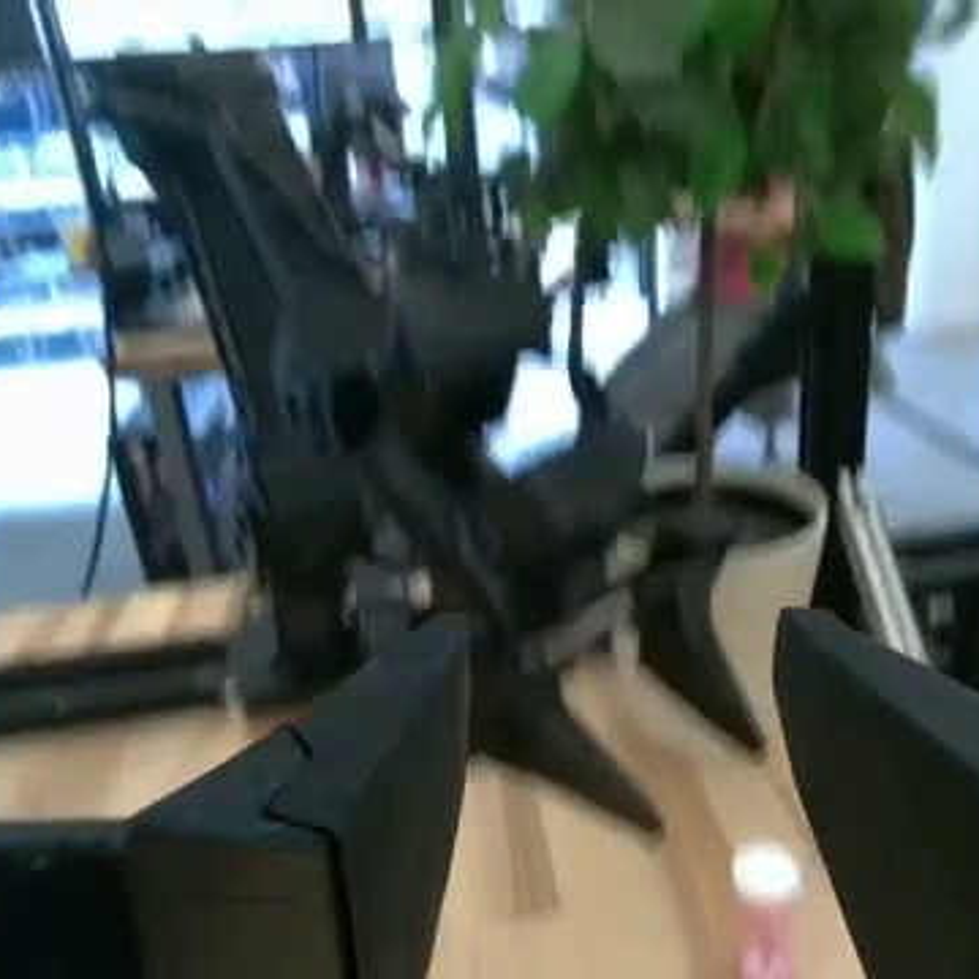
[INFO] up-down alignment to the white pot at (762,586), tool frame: 14.3cm down.
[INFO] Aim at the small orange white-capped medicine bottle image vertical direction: Down.
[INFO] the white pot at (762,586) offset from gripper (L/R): 10.4cm right.
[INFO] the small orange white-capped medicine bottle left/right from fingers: 7.9cm right.
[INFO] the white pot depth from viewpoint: 45.5cm.
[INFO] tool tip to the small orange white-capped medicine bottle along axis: 18.4cm.
